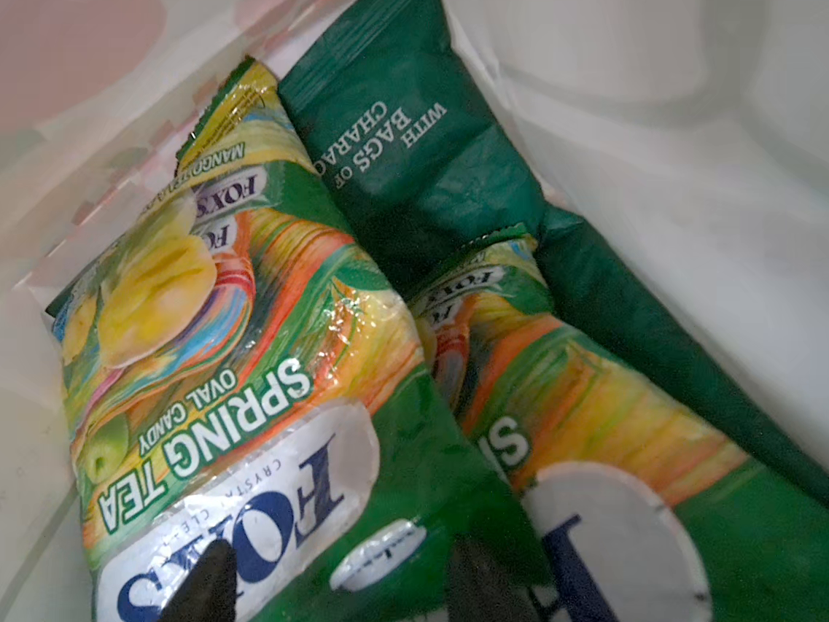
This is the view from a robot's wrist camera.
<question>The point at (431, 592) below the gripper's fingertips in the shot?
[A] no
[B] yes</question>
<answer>B</answer>
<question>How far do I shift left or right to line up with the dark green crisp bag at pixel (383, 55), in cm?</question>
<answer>right 1.6 centimetres</answer>
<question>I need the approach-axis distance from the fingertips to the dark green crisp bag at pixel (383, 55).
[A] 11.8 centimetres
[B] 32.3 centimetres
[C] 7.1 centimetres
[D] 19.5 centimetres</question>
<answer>A</answer>
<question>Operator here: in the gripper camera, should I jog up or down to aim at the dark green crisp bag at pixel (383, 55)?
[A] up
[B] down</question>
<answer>A</answer>
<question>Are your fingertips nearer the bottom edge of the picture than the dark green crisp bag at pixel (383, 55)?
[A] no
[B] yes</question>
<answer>B</answer>
